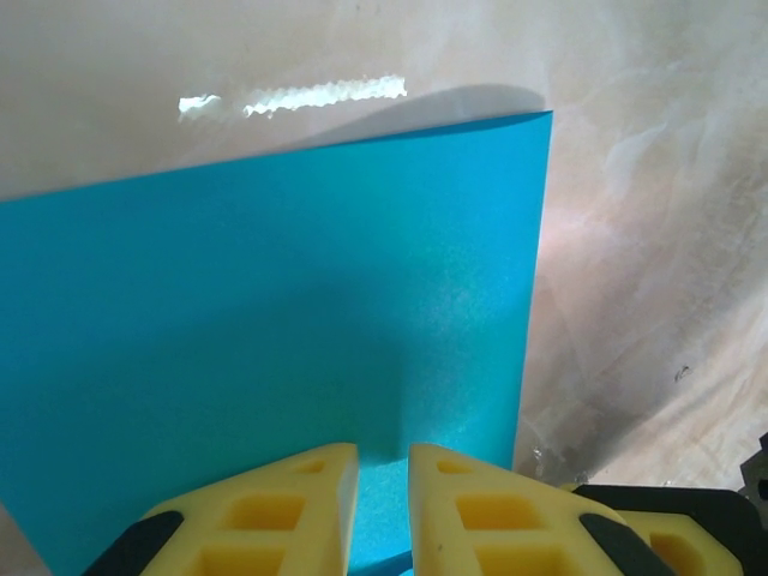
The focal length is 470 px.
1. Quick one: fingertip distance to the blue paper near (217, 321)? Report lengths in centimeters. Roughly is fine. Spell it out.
Five centimetres.
